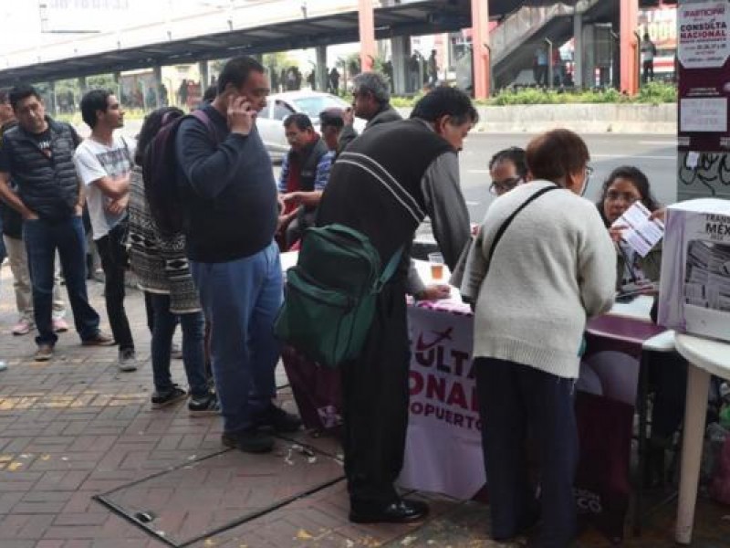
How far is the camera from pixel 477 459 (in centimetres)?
340

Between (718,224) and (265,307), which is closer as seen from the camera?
(718,224)

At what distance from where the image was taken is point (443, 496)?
3518 mm

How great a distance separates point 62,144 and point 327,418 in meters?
2.83

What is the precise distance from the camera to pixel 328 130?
20.1 ft

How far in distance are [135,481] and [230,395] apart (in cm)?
56

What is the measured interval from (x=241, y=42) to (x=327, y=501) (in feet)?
120

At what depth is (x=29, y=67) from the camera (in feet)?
157

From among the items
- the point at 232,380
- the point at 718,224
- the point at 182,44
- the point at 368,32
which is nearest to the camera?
the point at 718,224

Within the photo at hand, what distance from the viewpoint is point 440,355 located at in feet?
11.4

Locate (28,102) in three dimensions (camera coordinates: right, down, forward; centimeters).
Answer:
(-215, -110, 541)

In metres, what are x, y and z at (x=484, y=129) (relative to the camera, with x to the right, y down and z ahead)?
(3.30, -4.01, 23.41)

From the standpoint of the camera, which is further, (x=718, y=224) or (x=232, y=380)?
(x=232, y=380)

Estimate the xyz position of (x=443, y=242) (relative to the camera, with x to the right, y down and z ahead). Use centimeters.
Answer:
(28, -11, 303)

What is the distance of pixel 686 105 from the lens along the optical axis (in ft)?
12.2

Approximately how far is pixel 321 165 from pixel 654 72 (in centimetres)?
2766

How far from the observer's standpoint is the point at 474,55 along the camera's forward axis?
2722 cm

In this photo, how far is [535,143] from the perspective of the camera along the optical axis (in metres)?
2.90

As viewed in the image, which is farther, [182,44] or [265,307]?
[182,44]

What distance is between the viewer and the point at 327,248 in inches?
119

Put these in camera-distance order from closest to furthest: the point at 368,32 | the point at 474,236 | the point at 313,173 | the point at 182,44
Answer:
the point at 474,236, the point at 313,173, the point at 368,32, the point at 182,44

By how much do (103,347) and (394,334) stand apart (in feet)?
11.2

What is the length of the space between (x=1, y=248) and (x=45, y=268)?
34.2 inches
